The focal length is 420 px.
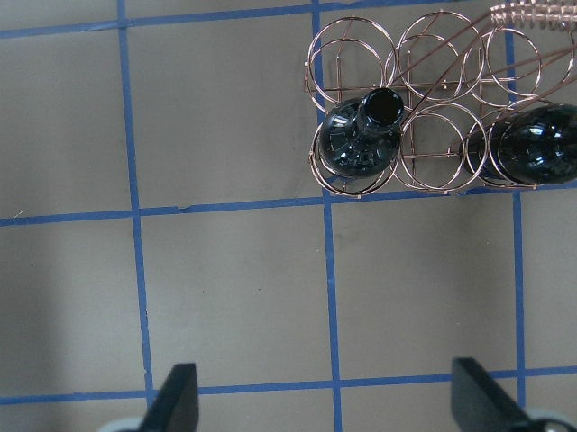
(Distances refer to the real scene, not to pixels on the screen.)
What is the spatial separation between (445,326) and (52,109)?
571 mm

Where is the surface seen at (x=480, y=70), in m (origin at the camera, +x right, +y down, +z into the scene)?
(0.210, -0.161, 0.468)

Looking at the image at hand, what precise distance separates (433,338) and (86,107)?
0.530m

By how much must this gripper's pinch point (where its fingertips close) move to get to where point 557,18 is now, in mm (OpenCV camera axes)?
(119, -156, 44)

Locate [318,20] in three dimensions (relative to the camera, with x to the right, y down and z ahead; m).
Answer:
(0.031, -0.239, 0.515)

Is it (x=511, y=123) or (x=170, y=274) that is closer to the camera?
(x=511, y=123)

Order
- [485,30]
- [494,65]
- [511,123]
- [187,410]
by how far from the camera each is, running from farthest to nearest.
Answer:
[494,65] → [485,30] → [511,123] → [187,410]

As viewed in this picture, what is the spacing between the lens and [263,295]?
1.754 ft

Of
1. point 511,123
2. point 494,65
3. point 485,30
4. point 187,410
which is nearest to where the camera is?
point 187,410

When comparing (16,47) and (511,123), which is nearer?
(511,123)

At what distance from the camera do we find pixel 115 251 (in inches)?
21.05

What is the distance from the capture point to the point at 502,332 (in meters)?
0.531

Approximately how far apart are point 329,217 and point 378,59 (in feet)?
0.644

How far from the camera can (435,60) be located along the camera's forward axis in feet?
1.686

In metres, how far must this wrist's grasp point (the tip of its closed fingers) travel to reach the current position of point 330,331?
0.389

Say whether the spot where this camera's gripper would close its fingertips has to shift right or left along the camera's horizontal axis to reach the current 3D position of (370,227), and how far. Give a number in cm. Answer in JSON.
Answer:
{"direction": "right", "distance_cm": 8.7}

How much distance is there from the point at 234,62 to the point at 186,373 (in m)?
0.455

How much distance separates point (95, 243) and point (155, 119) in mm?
177

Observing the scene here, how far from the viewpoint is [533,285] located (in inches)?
20.74

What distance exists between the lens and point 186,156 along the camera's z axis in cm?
52.6

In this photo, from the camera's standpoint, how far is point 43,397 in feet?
1.799

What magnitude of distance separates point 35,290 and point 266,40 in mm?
437

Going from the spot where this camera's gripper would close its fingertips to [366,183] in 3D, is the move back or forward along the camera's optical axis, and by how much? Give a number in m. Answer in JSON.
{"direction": "forward", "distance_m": 0.354}

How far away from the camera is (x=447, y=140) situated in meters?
0.518

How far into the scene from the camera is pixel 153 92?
522 millimetres

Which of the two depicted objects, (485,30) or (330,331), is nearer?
(485,30)

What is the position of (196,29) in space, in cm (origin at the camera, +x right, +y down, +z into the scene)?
(-12.0, -22.9, 51.7)
